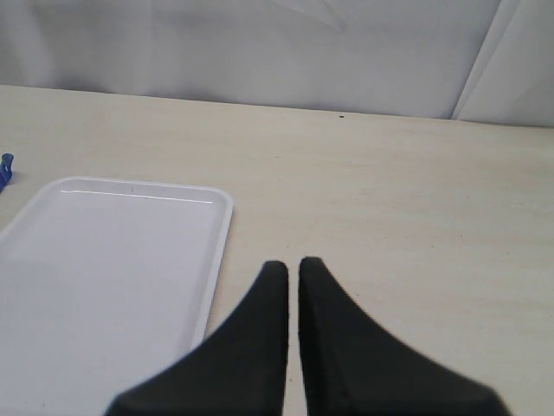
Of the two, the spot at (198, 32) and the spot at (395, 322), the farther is the spot at (198, 32).
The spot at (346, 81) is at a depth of 64.3 cm.
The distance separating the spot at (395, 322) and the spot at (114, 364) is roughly 21.6 cm.
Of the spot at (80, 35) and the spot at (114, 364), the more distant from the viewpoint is the spot at (80, 35).
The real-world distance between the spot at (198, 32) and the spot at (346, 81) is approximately 22.9 cm.
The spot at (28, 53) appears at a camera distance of 67.1 cm.
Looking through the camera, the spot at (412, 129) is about 64.0 cm away.
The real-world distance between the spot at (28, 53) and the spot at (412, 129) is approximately 60.2 cm.
